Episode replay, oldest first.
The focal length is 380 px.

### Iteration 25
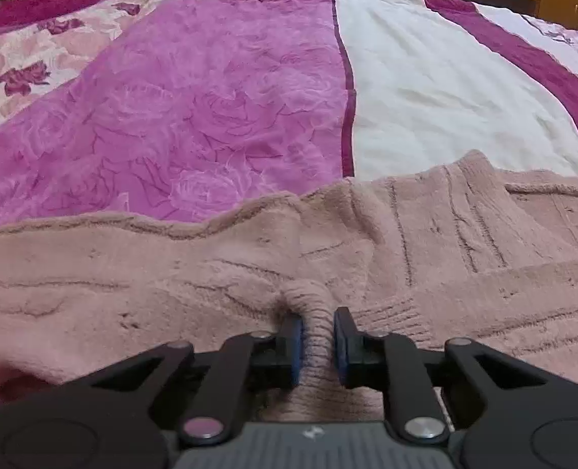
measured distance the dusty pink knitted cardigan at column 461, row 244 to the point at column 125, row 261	19 centimeters.

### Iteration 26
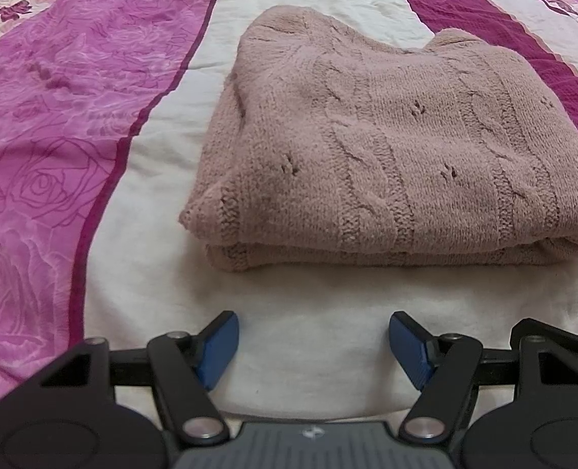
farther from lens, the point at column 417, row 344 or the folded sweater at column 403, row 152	The folded sweater at column 403, row 152.
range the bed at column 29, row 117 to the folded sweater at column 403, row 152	30 centimeters.
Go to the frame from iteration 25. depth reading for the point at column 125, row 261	19 centimeters.
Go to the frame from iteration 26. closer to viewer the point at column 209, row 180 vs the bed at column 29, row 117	The point at column 209, row 180.
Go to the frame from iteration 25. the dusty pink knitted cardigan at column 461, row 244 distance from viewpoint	21 centimeters.
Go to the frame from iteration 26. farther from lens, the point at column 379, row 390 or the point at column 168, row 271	The point at column 168, row 271.
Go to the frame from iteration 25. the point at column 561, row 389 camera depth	6 centimeters.
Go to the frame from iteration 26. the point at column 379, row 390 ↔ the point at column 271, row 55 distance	18 centimeters.
